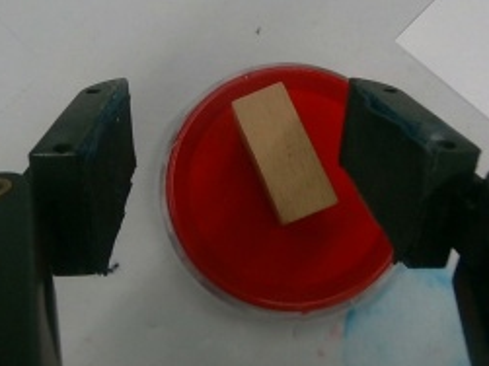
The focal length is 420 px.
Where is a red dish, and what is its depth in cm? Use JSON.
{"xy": [236, 226], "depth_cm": 13.0}
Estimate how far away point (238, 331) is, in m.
0.136
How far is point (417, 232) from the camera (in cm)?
7.9
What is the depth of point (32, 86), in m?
0.161
